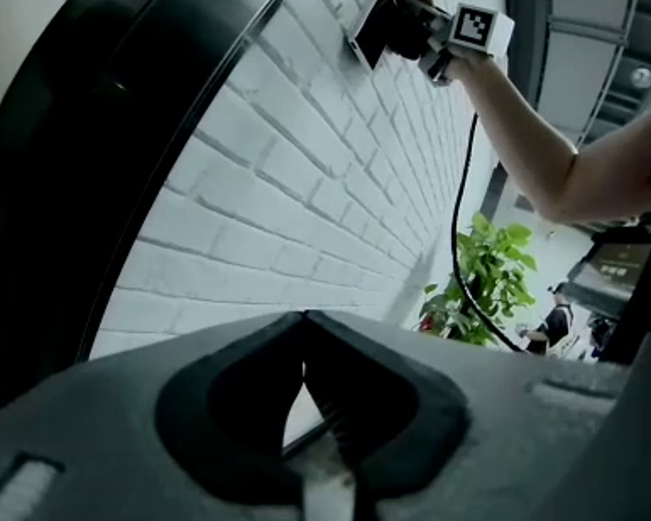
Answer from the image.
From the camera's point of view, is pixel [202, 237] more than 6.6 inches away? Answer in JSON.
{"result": true}
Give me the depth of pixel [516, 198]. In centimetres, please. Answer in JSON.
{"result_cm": 363.5}
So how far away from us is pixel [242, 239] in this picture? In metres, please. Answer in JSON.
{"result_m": 0.349}
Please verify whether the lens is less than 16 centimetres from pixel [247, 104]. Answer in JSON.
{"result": false}
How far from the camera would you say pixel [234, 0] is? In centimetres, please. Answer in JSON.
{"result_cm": 13.8}
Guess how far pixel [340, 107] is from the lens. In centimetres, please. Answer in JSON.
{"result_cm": 36.6}
